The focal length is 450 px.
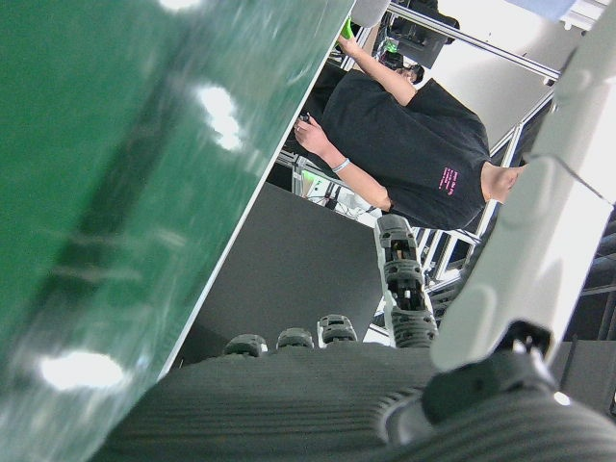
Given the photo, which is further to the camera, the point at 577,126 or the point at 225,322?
the point at 225,322

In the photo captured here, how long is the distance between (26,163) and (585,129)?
91 millimetres

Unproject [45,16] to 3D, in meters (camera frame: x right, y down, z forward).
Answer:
(-0.037, -0.030, 0.062)

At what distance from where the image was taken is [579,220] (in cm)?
7.4

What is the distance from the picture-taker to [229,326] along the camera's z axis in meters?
0.58

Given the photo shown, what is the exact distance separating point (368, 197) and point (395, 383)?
5.134ft

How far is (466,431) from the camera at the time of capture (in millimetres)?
63

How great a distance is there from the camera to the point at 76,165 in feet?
0.27

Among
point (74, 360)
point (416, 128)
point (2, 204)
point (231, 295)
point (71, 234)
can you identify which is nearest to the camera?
point (2, 204)

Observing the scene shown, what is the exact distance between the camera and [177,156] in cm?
12.7

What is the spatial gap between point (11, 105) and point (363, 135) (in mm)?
1582

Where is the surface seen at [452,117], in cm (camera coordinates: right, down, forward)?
(54.5, -44.2, 169.5)

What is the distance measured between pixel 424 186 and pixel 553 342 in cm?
160.3

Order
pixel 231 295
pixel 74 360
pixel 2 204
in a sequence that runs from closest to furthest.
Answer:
pixel 2 204, pixel 74 360, pixel 231 295

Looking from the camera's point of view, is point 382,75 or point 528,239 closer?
point 528,239

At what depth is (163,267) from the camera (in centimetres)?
15.7

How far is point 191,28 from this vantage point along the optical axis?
0.339ft

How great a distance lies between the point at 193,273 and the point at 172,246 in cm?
4.8

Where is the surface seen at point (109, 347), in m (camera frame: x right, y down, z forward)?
(-0.062, 0.035, 0.139)

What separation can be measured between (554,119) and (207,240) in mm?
155

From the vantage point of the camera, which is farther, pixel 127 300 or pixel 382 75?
pixel 382 75

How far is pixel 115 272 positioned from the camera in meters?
0.12

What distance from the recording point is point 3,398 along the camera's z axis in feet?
0.30
